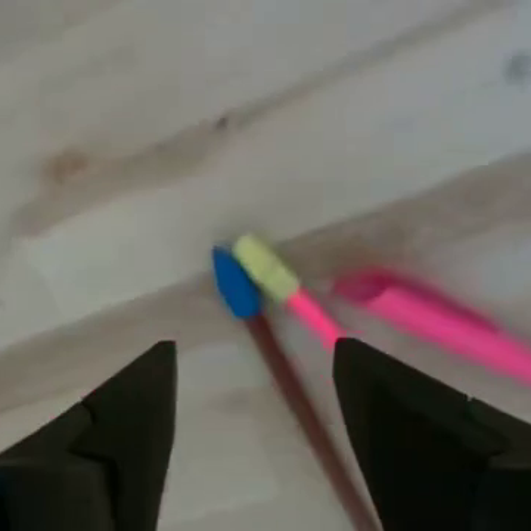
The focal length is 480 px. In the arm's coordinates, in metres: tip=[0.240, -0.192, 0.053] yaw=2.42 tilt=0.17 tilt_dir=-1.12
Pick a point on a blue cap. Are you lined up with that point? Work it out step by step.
Blue cap: pixel (236, 283)
Where the gripper would land: (265, 281)
Error right in the picture ≈ -0.010 m
Error up in the picture ≈ -0.002 m
Picture right, in the arm's axes = (cos(yaw), sin(yaw)) = (cos(2.42), sin(2.42)) = (-0.751, 0.661)
Picture up, in the arm's axes = (-sin(yaw), cos(yaw)) = (-0.661, -0.751)
Move = error right × picture right + error up × picture up = -0.010 × (-0.751, 0.661) + (-0.002) × (-0.661, -0.751) = (0.009, -0.005) m
Goal = tip + move = (0.240, -0.192) + (0.009, -0.005) = (0.249, -0.197) m
Length of the move = √(0.009² + (-0.005)²) = 0.010 m
Lined up (within 0.02 m)? 0.010 < 0.02, so yes
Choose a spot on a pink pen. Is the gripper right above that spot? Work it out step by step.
Pink pen: pixel (499, 351)
Where the gripper would land: (265, 281)
Error right in the picture ≈ 0.075 m
Error up in the picture ≈ -0.019 m
Picture right, in the arm's axes = (cos(yaw), sin(yaw)) = (cos(2.42), sin(2.42)) = (-0.751, 0.661)
Picture up, in the arm's axes = (-sin(yaw), cos(yaw)) = (-0.661, -0.751)
Move = error right × picture right + error up × picture up = 0.075 × (-0.751, 0.661) + (-0.019) × (-0.661, -0.751) = (-0.044, 0.064) m
Goal = tip + move = (0.240, -0.192) + (-0.044, 0.064) = (0.196, -0.128) m
Length of the move = √((-0.044)² + 0.064²) = 0.078 m
Lined up (within 0.02 m)? 0.078 ≥ 0.02, so no
